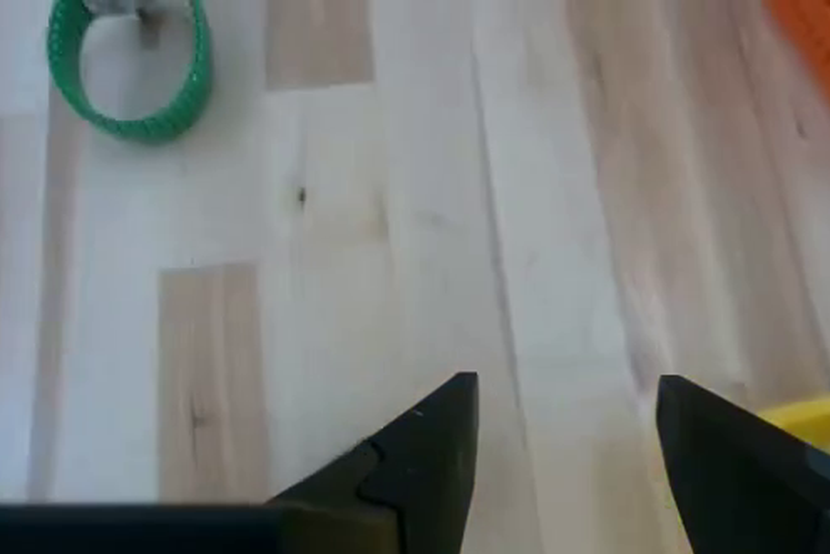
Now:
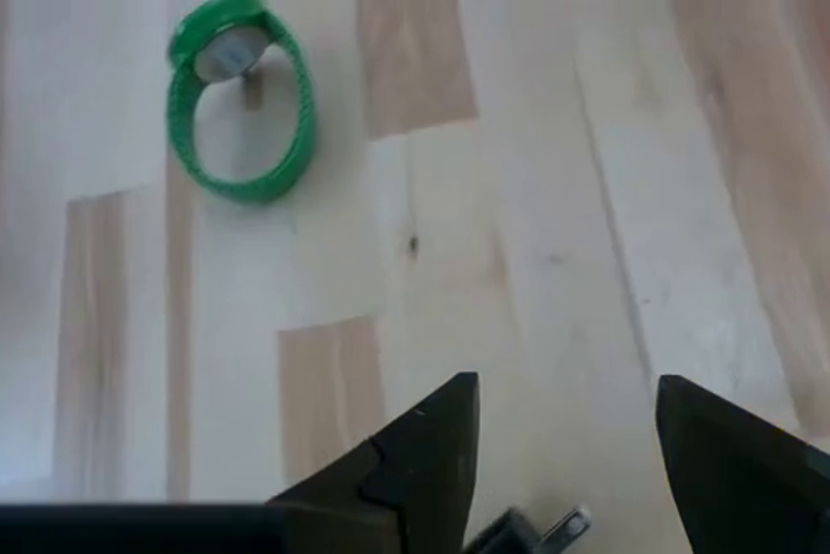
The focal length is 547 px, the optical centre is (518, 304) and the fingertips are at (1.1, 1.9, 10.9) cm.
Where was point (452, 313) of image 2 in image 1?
[335, 264]
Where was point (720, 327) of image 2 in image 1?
[576, 292]
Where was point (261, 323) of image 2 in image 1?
[144, 260]
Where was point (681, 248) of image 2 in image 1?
[550, 220]
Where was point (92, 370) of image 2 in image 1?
out of view
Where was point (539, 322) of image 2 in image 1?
[416, 278]
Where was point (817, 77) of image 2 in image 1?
[684, 76]
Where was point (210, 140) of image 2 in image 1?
[98, 74]
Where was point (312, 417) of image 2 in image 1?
[190, 354]
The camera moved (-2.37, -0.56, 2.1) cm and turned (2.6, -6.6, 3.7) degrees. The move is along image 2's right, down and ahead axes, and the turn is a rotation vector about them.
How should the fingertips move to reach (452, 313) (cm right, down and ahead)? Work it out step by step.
In image 1: (335, 264)
Lens distortion: small
With the camera's turn undone = (335, 264) rotated by (-2.6, 6.6, -3.7) degrees = (402, 299)
Disparity in x = 402 − 452 = -50 px
Pixels from centre = 402 − 518 = -116 px
Depth = (focal length × move right − pixels from centre × move ahead) ÷ disparity = (547 × (-2.37) − (-116) × 2.1) ÷ (-50) = (-1296.39 − (-243.6)) ÷ (-50) = -1052.79 ÷ (-50) = 21.1 cm
Right of the camera = (x − centre x) × depth ÷ focal length = (452 − 518) × 21.1 ÷ 547 = -2.5 cm
Down from the camera = (y − centre y) × depth ÷ focal length = (313 − 304) × 21.1 ÷ 547 = 0.3 cm
Offset = (right, down, depth) − fingertips = (-2.5, 0.3, 21.1) − (1.1, 1.9, 10.9) = (-3.6, -1.6, 10.2) cm
Is that point where the fingertips would close? no
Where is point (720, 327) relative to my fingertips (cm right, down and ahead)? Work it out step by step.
In image 1: (576, 292)
Lens distortion: small
With the camera's turn undone = (576, 292) rotated by (-2.6, 6.6, -3.7) degrees = (641, 311)
Disparity in x = 641 − 720 = -79 px
Pixels from centre = 641 − 518 = 123 px
Depth = (focal length × move right − pixels from centre × move ahead) ÷ disparity = (547 × (-2.37) − 123 × 2.1) ÷ (-79) = (-1296.39 − 258.3) ÷ (-79) = -1554.69 ÷ (-79) = 19.7 cm
Right of the camera = (x − centre x) × depth ÷ focal length = (720 − 518) × 19.7 ÷ 547 = 7.3 cm
Down from the camera = (y − centre y) × depth ÷ focal length = (327 − 304) × 19.7 ÷ 547 = 0.8 cm
Offset = (right, down, depth) − fingertips = (7.3, 0.8, 19.7) − (1.1, 1.9, 10.9) = (6.2, -1.1, 8.8) cm
Is that point where the fingertips would close? no
